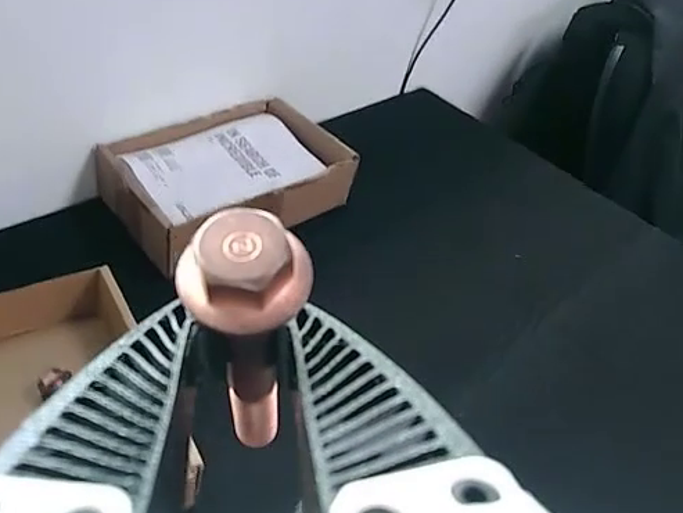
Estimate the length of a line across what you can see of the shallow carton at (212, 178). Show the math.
True size ~ 20.9 cm
Edge pixels: (119, 216), (329, 132)
Size in the image = sqrt((329 - 119)**2 + (216 - 132)**2) = 226 px
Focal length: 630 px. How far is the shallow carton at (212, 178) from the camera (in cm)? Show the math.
Distance = focal length * true size / size in the image = 630 * 20.9 / 226 = 58.3 cm
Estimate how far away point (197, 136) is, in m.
0.564
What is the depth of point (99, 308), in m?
0.429
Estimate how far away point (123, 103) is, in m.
0.507
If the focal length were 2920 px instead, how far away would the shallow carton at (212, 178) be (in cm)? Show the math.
Distance = focal length * true size / size in the image = 2920 * 20.9 / 226 = 270.0 cm
